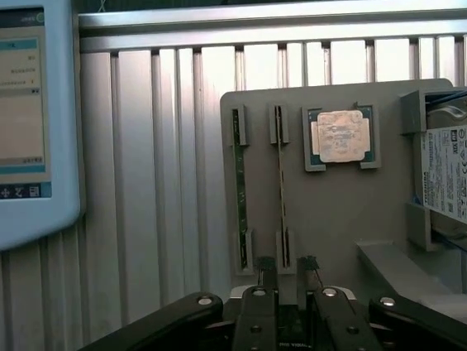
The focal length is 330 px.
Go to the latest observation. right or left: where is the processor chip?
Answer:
right
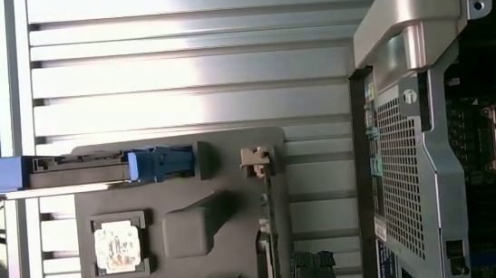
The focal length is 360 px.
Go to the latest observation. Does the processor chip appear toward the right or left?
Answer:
left
